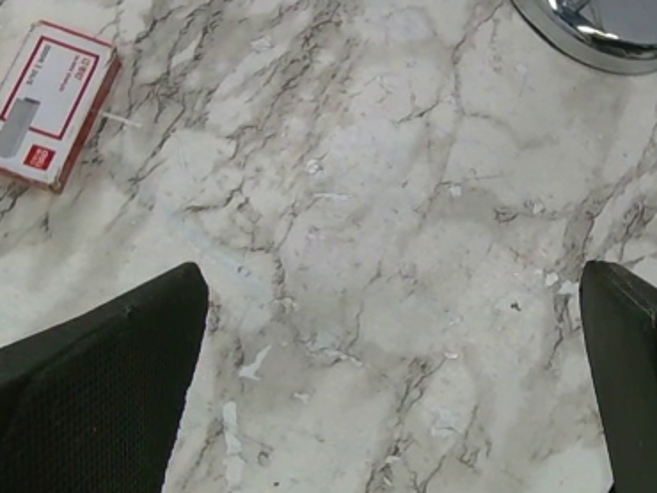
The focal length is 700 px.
How far is the point at (654,116) from where the picture was taken? Answer in metres. 0.38 metres.
Is the point at (613,62) nearer than 0.2 metres to the camera or not? Write 1 for yes and 0 for no. 0
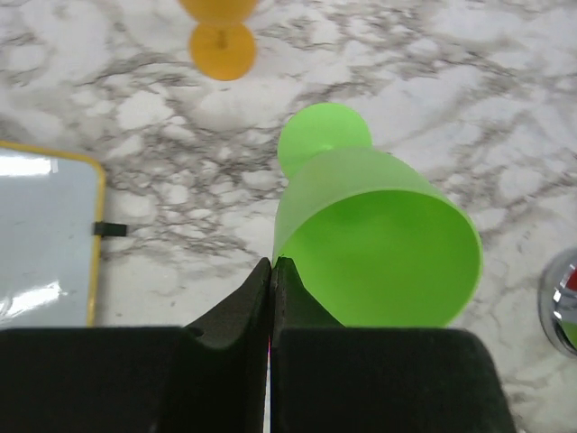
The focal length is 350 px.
How far is the point at (516,191) from where the picture was taken? Answer in metres. 0.45 metres.
Is the point at (388,420) nearer than 0.06 metres to the camera or not? Write 1 for yes and 0 for no. 1
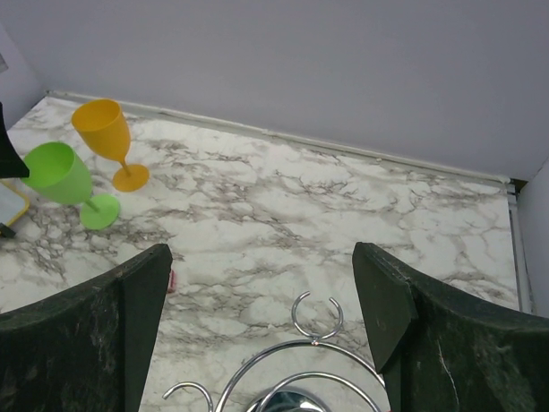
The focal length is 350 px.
How far is the point at (472,330) from where the picture was taken? Answer in metres. 0.06 metres.
Is the point at (439,237) nearer than 0.28 metres to the camera or not? Write 1 for yes and 0 for no. 0
